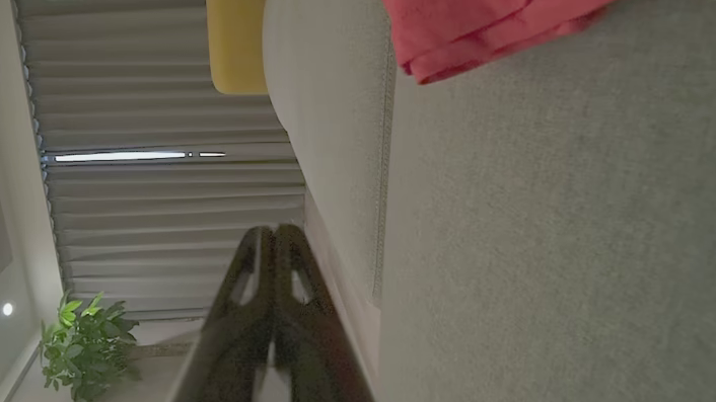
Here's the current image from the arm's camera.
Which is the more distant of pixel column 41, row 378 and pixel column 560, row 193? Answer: Pixel column 41, row 378.
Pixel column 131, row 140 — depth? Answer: About 351 cm.
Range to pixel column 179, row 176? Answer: About 369 cm.
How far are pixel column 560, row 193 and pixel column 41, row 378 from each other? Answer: About 411 cm.
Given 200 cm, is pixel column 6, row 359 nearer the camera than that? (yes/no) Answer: No.
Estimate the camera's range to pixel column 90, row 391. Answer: About 311 cm.
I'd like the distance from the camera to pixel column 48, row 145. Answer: About 339 cm.
